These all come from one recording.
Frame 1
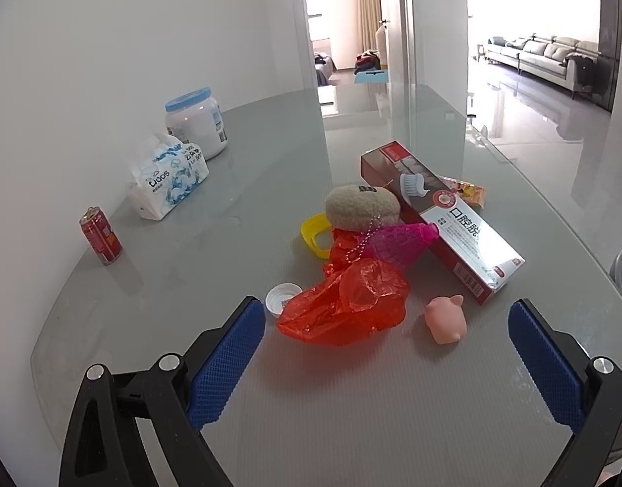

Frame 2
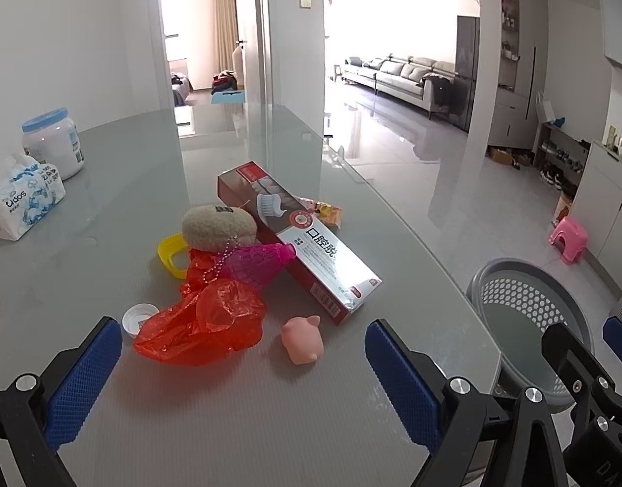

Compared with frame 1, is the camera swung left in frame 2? No
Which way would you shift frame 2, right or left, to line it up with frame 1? Right
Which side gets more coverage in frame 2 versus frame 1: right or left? Right
